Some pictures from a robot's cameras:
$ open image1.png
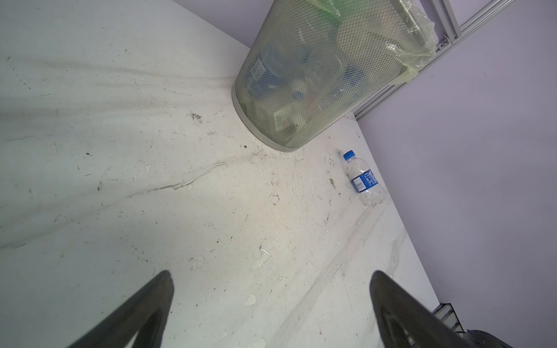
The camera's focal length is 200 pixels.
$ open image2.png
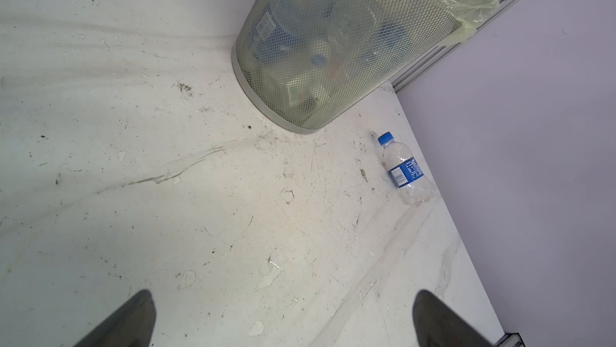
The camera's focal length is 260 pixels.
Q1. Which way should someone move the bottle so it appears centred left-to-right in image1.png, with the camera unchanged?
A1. Left

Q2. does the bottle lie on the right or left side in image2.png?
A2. Right

